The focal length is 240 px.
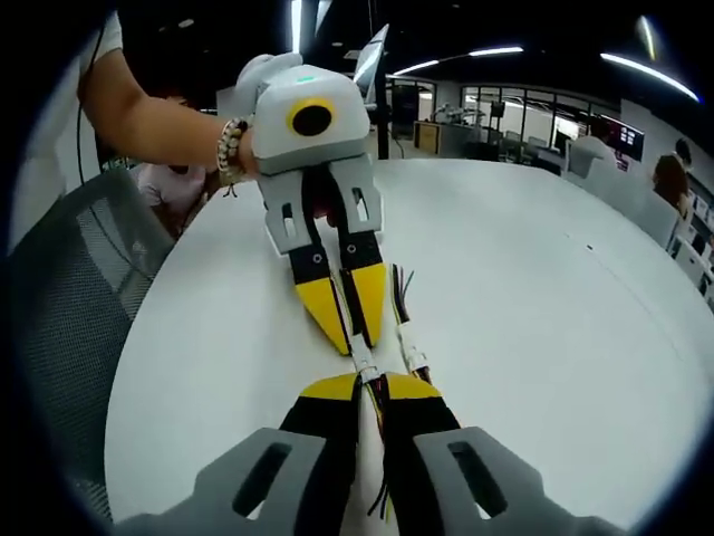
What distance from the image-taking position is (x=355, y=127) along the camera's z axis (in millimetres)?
121

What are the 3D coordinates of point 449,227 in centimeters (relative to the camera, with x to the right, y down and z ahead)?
(9.8, -5.4, 26.5)

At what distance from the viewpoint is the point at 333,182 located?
0.500ft

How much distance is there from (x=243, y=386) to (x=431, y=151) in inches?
202.33

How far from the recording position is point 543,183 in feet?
1.686

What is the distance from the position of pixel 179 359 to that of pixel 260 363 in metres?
0.073

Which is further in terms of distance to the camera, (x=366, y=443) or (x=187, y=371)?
(x=187, y=371)

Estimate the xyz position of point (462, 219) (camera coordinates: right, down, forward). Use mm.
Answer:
(125, -69, 284)

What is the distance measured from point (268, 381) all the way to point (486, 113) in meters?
6.109

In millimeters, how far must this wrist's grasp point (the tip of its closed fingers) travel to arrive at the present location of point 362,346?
20

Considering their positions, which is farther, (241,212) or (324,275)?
(241,212)

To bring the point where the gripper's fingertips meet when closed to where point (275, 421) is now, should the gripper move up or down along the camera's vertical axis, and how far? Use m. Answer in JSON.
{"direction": "down", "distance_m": 0.025}

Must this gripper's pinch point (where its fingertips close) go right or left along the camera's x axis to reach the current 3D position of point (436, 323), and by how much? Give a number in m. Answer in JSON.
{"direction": "right", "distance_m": 0.037}

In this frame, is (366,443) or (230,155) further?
(230,155)

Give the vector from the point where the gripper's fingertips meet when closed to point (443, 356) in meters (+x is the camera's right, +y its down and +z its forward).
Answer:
(0.036, -0.004, 0.006)

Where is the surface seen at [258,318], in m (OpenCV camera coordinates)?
(-0.081, 0.034, 0.162)

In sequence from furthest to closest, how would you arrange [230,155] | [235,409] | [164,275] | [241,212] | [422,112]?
[422,112], [241,212], [164,275], [230,155], [235,409]

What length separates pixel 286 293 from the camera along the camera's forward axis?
0.605 ft

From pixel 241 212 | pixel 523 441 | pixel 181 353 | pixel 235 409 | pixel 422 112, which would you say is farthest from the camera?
pixel 422 112

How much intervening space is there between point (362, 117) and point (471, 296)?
5.92 inches

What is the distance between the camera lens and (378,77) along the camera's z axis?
0.454 m

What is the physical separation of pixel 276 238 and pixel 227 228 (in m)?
0.213

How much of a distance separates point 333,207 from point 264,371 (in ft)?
0.402

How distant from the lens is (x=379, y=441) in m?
0.095

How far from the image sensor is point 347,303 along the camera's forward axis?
0.163 metres

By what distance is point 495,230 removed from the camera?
26.1 cm

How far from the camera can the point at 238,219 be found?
313 millimetres
